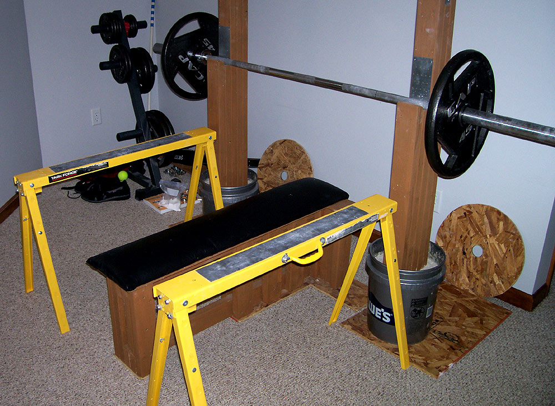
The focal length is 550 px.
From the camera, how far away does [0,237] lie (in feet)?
10.8

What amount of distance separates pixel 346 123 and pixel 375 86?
0.31m

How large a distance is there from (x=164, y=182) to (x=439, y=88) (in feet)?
7.89

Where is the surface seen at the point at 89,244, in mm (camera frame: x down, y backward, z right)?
(244, -3246, -1110)

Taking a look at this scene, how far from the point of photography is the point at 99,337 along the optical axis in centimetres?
251

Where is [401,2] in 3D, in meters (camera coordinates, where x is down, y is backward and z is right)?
(-1.02, -2.79, 0.63)

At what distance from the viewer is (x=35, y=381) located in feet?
7.36

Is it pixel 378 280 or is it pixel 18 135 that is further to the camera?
pixel 18 135

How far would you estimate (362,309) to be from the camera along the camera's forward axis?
2719 mm

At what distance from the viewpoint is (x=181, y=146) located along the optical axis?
9.18ft

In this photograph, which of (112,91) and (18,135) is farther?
(112,91)

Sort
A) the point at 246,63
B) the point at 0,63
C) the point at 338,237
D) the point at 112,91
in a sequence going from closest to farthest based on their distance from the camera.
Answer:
the point at 338,237 → the point at 246,63 → the point at 0,63 → the point at 112,91

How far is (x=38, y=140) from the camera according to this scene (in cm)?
393

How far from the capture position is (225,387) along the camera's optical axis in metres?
2.24

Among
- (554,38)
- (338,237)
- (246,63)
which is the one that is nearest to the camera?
(338,237)

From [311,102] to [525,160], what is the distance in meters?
1.35

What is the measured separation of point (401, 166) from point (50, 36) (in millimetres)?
2829

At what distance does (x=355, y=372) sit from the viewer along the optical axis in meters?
2.32

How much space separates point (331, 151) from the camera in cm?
341

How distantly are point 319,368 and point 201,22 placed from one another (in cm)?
197

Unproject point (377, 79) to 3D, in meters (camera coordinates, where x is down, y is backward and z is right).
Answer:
(-0.68, -3.02, 0.55)

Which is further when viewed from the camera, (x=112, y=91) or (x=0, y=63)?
(x=112, y=91)

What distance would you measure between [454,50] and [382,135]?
0.63 metres
